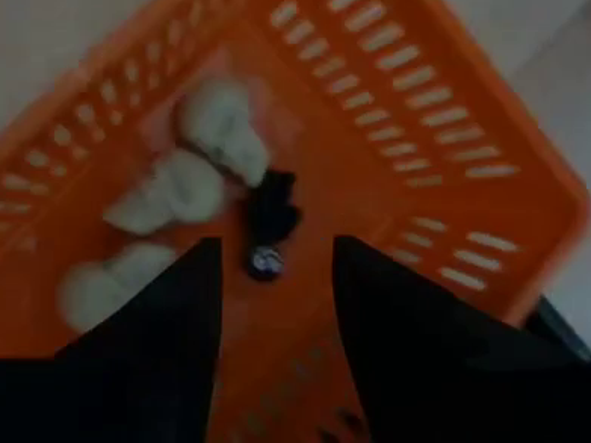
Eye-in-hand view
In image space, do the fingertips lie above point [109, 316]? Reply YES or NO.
YES.
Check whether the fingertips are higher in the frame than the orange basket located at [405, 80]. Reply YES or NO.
NO.
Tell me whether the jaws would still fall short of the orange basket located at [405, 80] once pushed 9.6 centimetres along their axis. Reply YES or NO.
NO.
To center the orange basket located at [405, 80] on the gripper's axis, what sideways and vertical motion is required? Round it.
Right by 4 centimetres; up by 3 centimetres.
